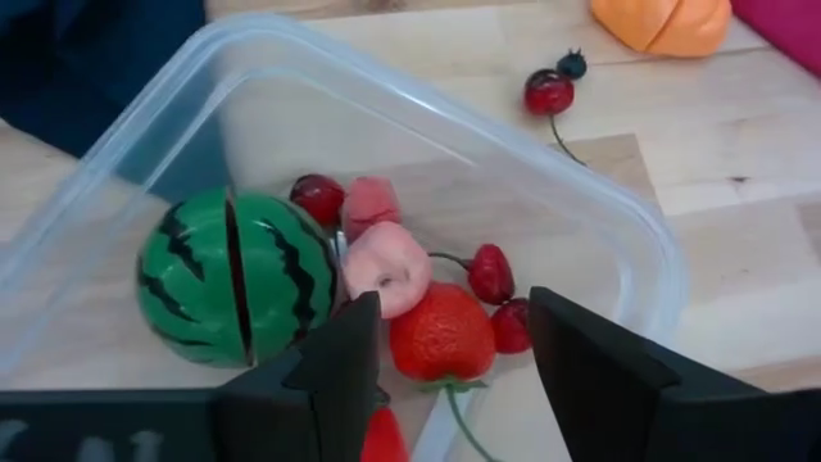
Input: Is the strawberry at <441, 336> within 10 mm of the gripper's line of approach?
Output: nope
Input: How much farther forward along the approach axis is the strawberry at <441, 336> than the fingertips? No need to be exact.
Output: 25 mm
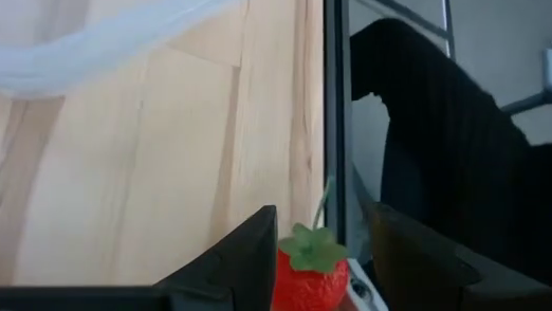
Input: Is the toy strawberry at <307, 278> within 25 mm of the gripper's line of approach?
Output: nope
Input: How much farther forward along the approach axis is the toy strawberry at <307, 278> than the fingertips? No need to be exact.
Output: 15 mm
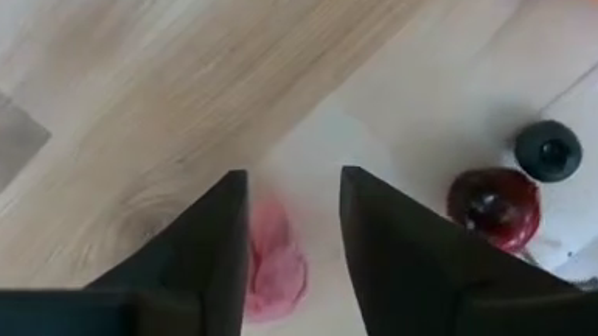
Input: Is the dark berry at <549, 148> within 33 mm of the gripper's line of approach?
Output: nope
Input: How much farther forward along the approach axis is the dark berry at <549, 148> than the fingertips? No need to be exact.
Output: 20 mm
